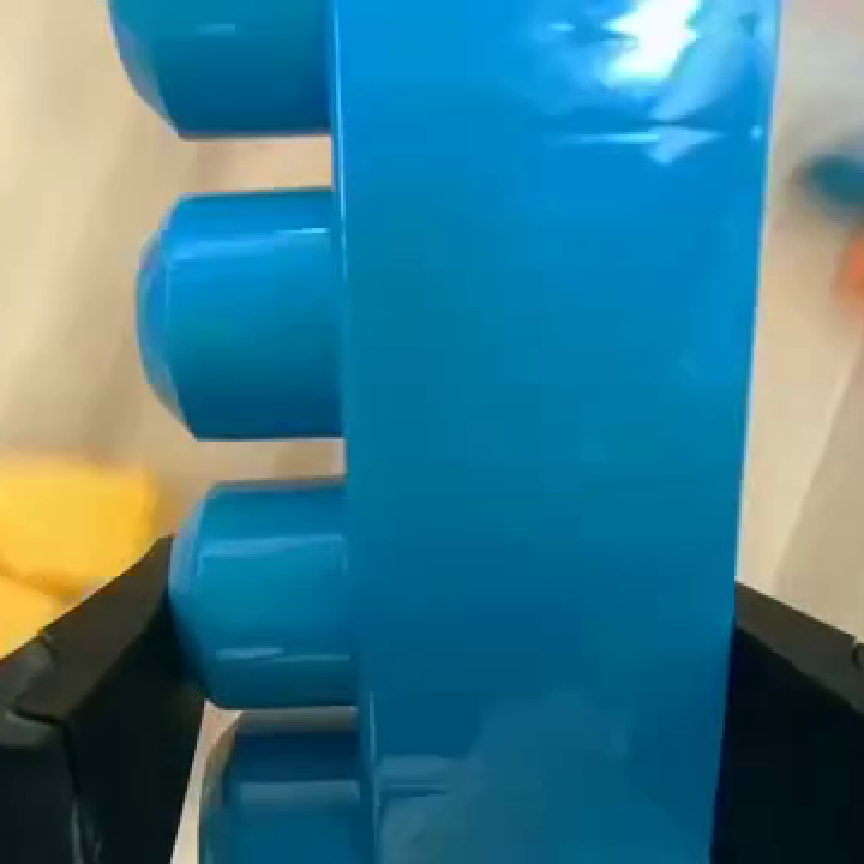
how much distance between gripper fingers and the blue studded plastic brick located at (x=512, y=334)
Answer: 2.1 inches.
